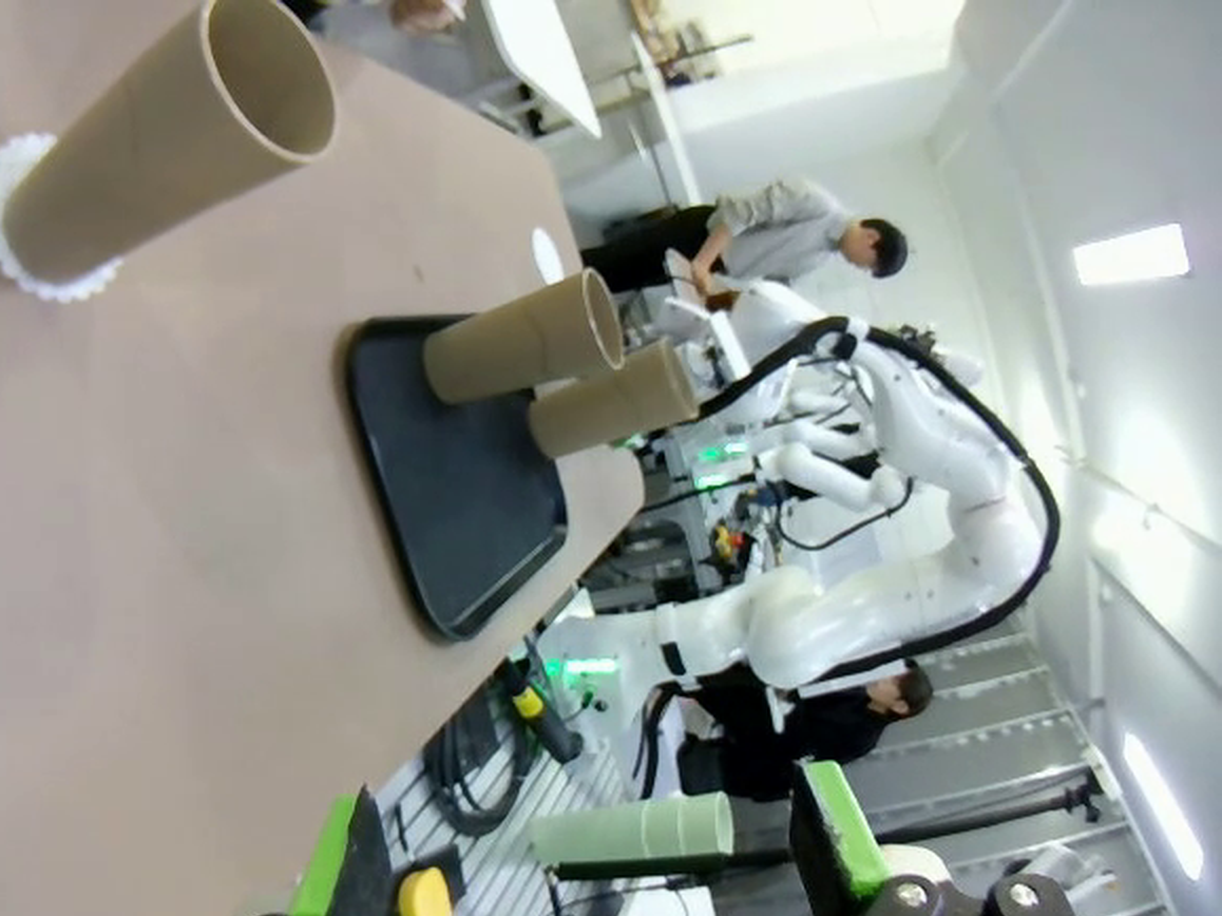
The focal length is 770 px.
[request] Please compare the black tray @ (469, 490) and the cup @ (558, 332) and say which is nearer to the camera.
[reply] the cup
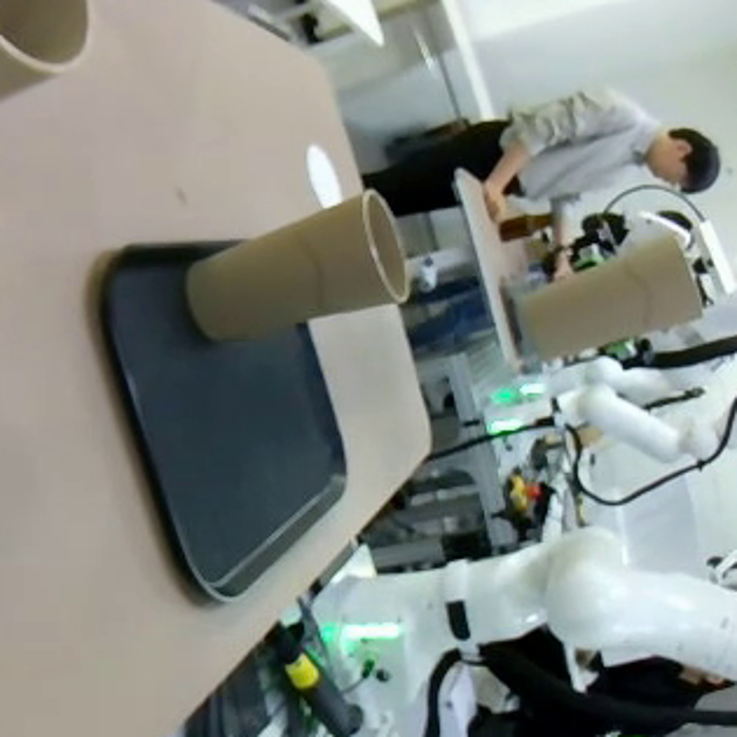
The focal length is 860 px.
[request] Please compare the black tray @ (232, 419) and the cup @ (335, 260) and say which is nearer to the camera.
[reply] the cup
